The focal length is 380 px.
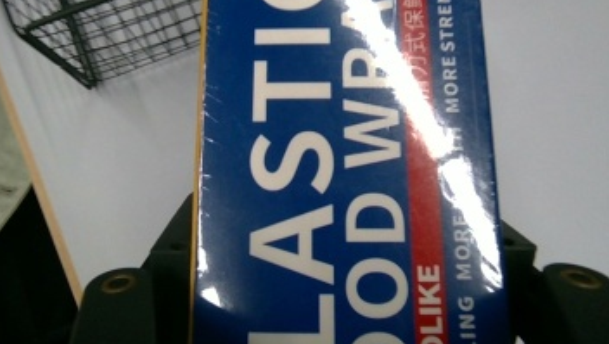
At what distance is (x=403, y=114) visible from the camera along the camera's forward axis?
3.00 inches

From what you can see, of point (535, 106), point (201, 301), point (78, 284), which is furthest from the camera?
point (535, 106)

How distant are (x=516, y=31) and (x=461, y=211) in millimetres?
272

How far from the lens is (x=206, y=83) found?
0.078 metres

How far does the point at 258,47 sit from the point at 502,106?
25.0 cm

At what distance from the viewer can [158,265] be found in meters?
0.074

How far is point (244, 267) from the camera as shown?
7.0cm

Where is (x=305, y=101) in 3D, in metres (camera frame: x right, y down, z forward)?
(0.000, -0.014, 0.077)

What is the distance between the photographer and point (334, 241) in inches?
2.80

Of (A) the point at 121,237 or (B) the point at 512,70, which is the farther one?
(B) the point at 512,70

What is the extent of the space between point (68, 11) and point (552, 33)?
320 millimetres

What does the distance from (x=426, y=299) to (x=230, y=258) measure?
0.037 m

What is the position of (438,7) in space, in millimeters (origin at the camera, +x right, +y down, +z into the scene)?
(28, -34, 81)

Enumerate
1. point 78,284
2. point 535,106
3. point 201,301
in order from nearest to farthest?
point 201,301
point 78,284
point 535,106

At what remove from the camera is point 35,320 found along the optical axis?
283 millimetres

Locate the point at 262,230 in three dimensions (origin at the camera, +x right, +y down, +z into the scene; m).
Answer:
(-0.008, 0.011, 0.072)

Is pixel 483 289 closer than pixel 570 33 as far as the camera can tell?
Yes

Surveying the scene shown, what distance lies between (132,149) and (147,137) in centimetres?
1.4

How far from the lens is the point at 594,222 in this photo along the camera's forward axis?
26.7cm

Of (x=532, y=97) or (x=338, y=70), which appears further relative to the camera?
(x=532, y=97)

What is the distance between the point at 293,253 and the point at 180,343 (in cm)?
3.0

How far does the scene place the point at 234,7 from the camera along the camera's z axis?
81 millimetres

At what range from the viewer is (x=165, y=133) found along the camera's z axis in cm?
26.0
